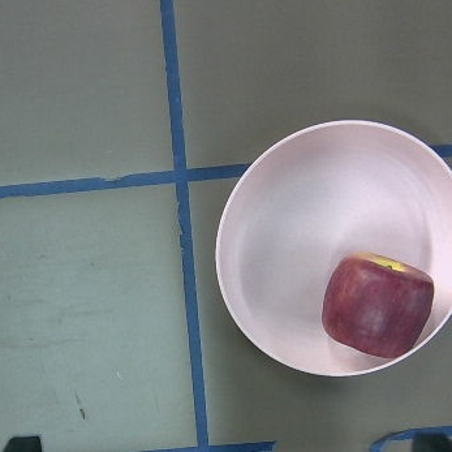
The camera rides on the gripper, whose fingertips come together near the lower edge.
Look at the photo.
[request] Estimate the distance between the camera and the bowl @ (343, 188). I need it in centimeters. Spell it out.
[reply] forty-eight centimetres
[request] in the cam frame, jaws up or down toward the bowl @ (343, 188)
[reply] up
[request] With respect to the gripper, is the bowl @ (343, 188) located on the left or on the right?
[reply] right
